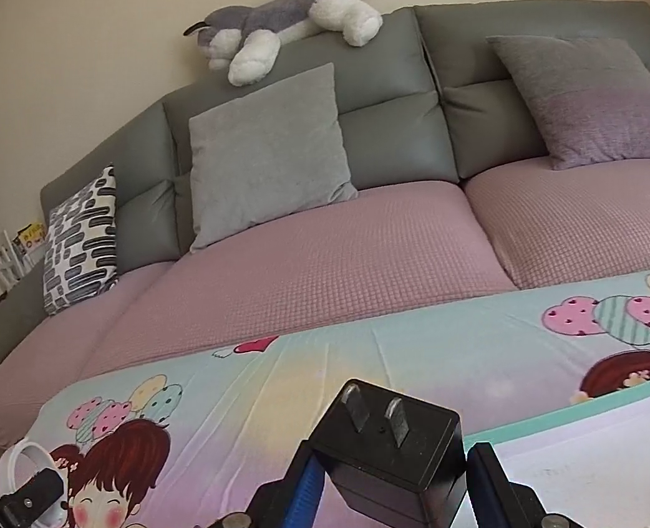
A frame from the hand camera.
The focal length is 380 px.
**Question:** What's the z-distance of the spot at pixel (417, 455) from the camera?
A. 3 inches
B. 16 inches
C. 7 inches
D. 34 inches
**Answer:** A

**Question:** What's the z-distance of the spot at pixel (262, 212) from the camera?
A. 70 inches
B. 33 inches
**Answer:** B

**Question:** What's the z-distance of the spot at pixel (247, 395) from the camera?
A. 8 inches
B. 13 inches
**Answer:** B

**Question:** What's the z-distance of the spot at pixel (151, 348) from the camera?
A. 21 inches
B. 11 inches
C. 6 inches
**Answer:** A

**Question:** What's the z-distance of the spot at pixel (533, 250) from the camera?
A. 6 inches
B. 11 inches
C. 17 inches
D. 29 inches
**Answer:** C

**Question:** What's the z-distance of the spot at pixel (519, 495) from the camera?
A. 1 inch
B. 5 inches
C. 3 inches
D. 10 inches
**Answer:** C

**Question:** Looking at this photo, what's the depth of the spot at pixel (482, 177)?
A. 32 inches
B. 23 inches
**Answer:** A

